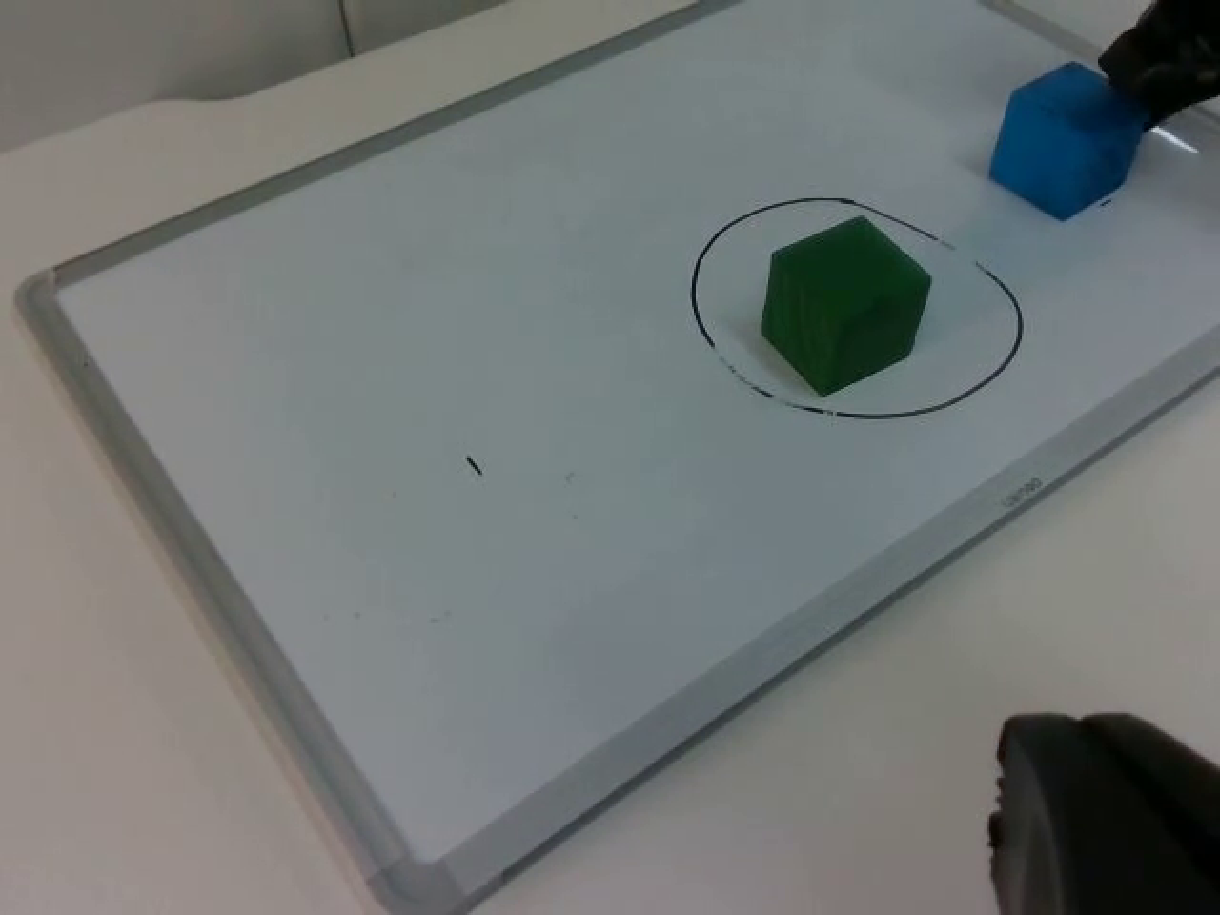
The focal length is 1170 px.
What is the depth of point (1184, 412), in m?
0.514
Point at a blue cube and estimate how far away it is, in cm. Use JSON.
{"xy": [1070, 138], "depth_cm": 56.3}
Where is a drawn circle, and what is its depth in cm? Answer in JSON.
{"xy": [973, 334], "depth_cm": 54.3}
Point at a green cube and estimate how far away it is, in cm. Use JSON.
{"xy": [845, 290], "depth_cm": 48.9}
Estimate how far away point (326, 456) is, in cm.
50.4
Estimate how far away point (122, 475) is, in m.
0.501
